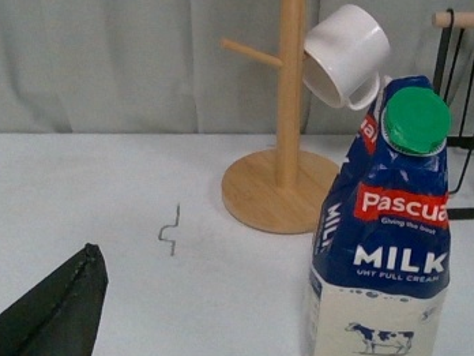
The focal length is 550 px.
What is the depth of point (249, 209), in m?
0.499
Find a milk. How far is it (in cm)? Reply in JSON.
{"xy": [380, 274], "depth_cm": 27.2}
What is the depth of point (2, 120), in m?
0.611
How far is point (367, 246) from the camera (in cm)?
26.6
